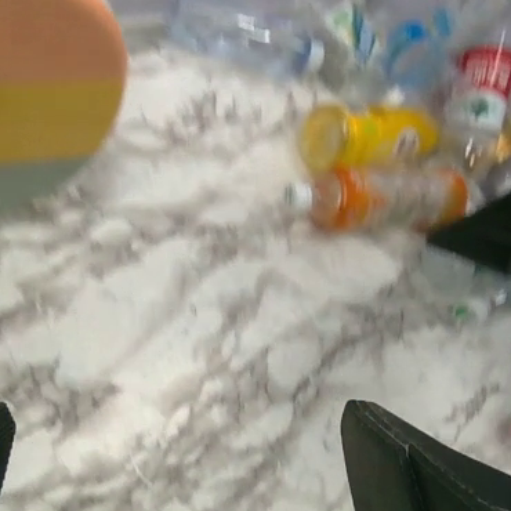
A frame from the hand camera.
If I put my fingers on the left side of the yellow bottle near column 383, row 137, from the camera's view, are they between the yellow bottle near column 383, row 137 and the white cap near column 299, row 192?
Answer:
yes
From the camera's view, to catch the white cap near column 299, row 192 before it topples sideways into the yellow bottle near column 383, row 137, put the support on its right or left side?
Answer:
right
